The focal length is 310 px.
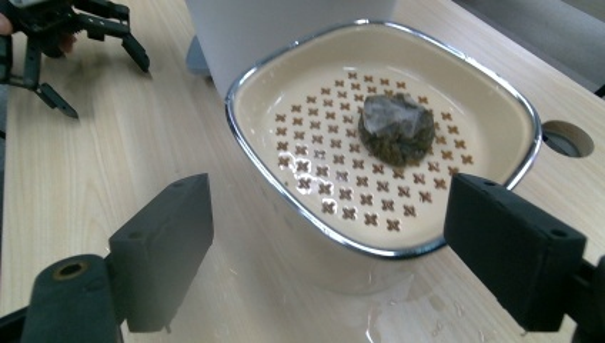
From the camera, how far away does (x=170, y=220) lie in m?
0.072

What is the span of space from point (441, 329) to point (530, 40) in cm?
184.5

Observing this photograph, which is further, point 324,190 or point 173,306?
point 324,190

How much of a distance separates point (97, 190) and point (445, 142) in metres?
0.297

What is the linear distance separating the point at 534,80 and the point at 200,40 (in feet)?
1.246

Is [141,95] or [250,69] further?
[141,95]

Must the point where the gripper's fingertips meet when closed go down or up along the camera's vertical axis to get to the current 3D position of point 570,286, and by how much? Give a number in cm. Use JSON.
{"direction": "down", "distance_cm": 1.8}

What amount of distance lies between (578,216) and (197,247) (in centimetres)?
32.6

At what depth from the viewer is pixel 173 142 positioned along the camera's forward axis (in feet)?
1.048

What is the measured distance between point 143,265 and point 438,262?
238 mm

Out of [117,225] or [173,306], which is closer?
[173,306]

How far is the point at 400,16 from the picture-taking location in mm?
451

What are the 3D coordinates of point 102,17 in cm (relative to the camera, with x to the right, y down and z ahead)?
(-23.5, -18.0, 36.2)

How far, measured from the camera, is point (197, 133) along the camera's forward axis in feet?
1.069

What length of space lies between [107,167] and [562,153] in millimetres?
453

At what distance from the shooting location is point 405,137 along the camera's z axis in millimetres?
170

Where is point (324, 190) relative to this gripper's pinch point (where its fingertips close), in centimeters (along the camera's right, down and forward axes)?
(0.3, 0.4, 5.5)

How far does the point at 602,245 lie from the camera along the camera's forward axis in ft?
0.835

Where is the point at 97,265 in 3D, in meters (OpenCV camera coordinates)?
(-0.040, 0.019, 0.061)

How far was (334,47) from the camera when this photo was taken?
0.692ft

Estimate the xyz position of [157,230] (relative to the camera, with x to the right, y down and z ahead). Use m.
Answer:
(-0.031, 0.013, 0.067)

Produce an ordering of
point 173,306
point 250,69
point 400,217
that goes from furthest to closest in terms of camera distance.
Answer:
1. point 250,69
2. point 400,217
3. point 173,306

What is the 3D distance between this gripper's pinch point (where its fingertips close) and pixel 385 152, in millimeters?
73

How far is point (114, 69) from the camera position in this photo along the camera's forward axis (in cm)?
38.6

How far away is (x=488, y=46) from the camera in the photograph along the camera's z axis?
406 mm

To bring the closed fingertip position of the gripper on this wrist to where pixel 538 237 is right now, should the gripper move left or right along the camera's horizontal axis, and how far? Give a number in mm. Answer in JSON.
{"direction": "right", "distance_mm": 41}

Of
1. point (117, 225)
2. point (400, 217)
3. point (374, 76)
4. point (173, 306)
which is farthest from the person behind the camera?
point (117, 225)
